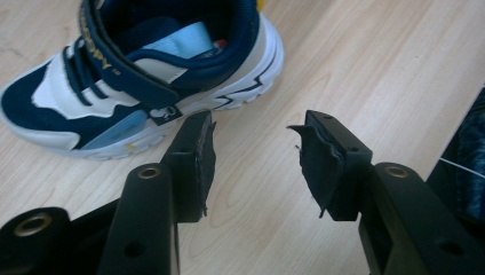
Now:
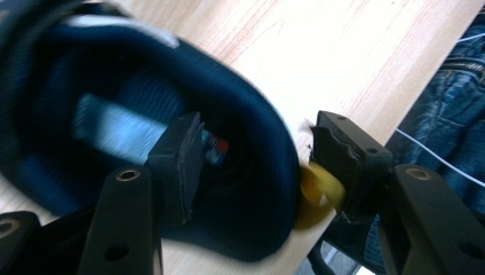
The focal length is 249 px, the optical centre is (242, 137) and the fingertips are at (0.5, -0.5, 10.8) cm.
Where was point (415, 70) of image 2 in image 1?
[450, 105]
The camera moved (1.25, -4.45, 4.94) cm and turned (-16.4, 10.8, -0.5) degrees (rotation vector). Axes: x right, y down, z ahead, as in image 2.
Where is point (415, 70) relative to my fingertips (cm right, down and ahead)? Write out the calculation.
Same point in image 1: (450, 105)
Lens distortion: small
Corrected for the turn = (450, 105) rotated by (16.4, -10.8, 0.5) degrees = (393, 38)
Shift in y = 38 - 70 = -32 px
Pixels from centre = 38 - 137 = -99 px
Depth = (focal length × move down - pixels from centre × move ahead) / shift = (249 × (-4.45) - (-99) × 4.94) / (-32) = (-1108.05 - (-489.06)) / (-32) = -618.99 / (-32) = 19.3 cm
Right of the camera = (x - centre x) × depth / focal length = (415 - 242) × 19.3 / 249 = 13.4 cm
Down from the camera = (y - centre y) × depth / focal length = (70 - 137) × 19.3 / 249 = -5.2 cm
From the fingertips = (right, down, depth) - fingertips = (13.4, -5.2, 19.3) - (0.5, -0.5, 10.8) = (12.9, -4.7, 8.5) cm
Between the fingers? no
